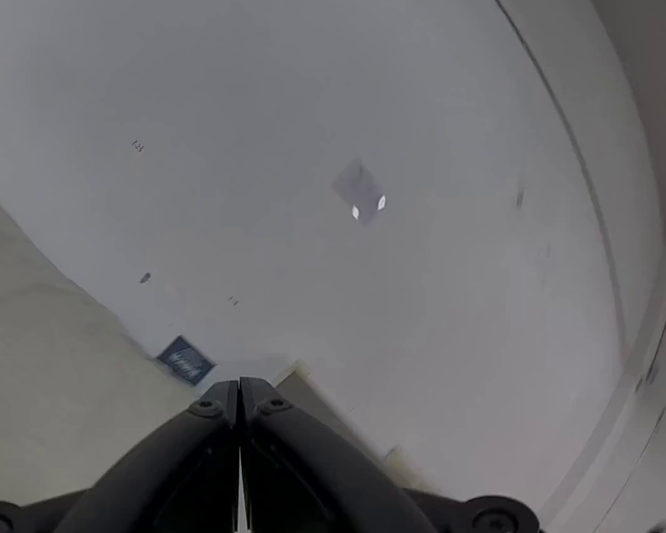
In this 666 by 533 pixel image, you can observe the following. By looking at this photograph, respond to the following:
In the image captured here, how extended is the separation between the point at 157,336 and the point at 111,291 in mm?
229

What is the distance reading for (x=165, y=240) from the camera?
1.084 meters

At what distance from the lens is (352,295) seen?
4.816ft

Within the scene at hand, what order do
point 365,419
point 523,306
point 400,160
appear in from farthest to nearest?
point 523,306
point 365,419
point 400,160

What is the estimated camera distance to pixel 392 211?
4.885ft

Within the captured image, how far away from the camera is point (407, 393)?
172.7 centimetres

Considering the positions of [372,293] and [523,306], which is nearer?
[372,293]

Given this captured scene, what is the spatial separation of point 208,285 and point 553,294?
231.2cm

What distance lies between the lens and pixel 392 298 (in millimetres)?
1566

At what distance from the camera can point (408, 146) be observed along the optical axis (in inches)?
58.27

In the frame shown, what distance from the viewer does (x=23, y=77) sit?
73.6 cm

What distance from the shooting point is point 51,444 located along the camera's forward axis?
35.2cm

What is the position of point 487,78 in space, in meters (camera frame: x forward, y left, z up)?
(1.687, -0.899, 0.973)

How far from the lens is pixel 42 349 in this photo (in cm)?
49.4

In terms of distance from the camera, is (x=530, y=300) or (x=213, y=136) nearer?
(x=213, y=136)

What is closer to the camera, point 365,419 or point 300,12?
point 300,12

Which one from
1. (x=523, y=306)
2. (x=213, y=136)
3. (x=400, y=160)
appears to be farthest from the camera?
(x=523, y=306)

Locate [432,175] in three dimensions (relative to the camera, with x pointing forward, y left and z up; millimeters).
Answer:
(1567, -463, 397)

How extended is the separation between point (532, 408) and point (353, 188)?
2.372 metres

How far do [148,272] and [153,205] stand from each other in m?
0.226

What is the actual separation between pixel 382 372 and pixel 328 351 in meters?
0.332

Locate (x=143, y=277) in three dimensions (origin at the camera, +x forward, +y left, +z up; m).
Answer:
(1.067, 0.624, -0.048)

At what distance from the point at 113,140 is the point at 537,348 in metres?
2.760
